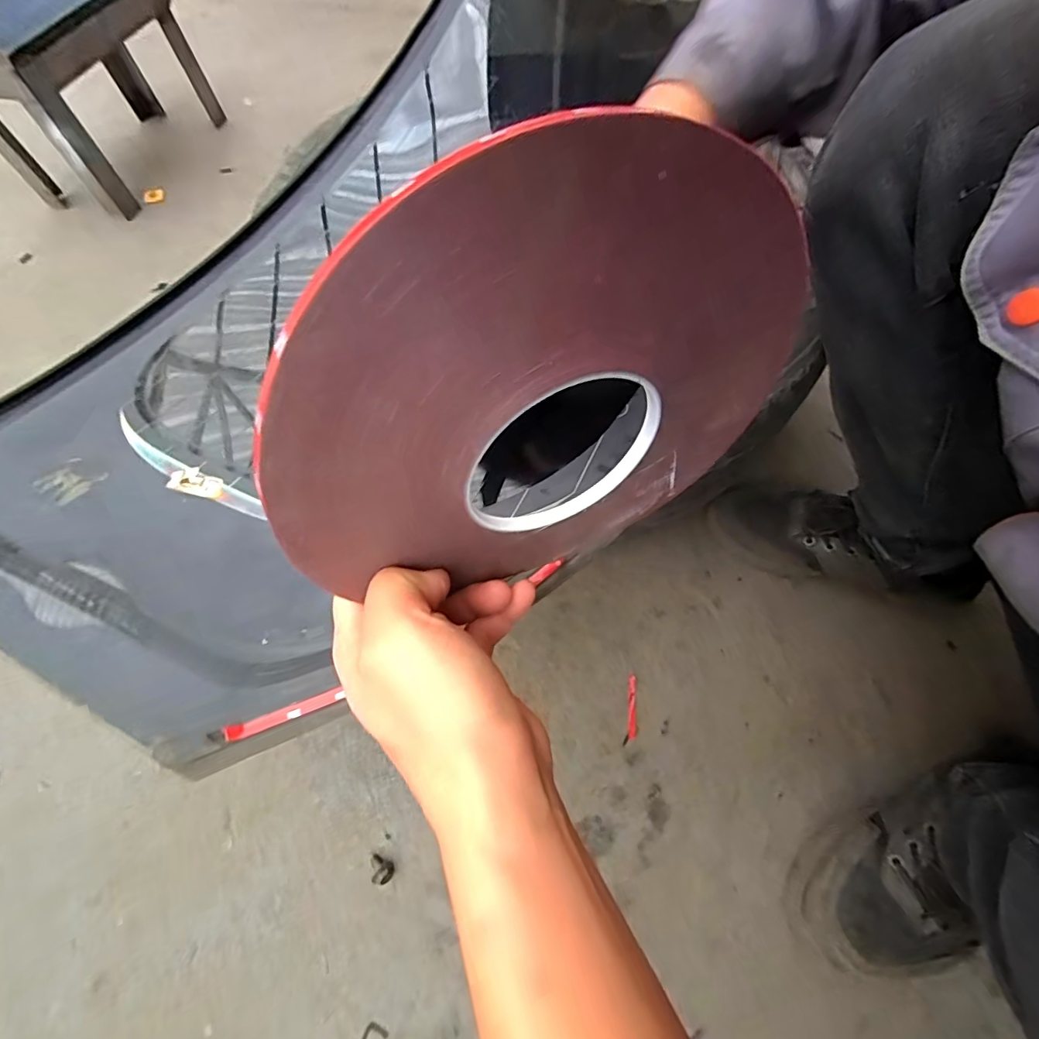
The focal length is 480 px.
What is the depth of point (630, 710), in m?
0.478
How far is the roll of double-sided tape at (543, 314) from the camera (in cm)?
16.3
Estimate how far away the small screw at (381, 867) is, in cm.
42.0
